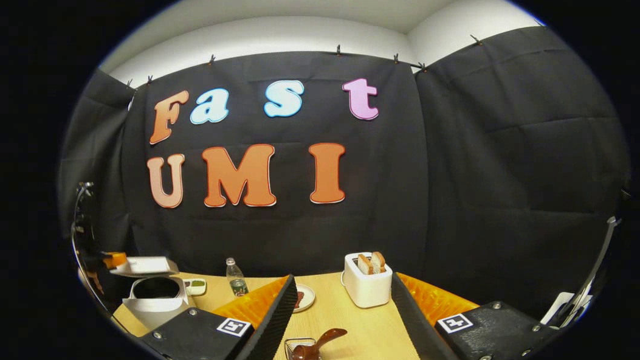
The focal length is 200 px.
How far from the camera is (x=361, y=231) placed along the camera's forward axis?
2.958 ft

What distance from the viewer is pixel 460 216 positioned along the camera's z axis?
714mm

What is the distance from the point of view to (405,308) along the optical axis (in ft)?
0.307

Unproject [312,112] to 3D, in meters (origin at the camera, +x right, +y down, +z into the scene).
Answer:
(-0.044, -0.366, 0.882)

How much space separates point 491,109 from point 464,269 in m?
0.835

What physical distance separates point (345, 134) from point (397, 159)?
297 millimetres

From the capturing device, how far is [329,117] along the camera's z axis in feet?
2.931

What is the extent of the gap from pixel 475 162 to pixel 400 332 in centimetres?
80.0

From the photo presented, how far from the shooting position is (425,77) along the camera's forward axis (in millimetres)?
923

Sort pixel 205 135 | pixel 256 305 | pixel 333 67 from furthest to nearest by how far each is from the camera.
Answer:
1. pixel 333 67
2. pixel 205 135
3. pixel 256 305

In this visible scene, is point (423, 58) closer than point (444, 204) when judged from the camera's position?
No

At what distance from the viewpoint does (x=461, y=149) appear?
2.400 feet

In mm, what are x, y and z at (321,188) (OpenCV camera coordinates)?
(5, 45, 879)

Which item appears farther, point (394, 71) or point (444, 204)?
point (394, 71)

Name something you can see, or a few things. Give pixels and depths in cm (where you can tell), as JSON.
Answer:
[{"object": "table", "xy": [363, 338], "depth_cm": 33.7}, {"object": "wire chopstick holder", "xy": [306, 357]}]

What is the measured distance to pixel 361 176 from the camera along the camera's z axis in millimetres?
907

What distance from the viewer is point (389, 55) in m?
1.392

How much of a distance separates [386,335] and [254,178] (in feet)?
2.706
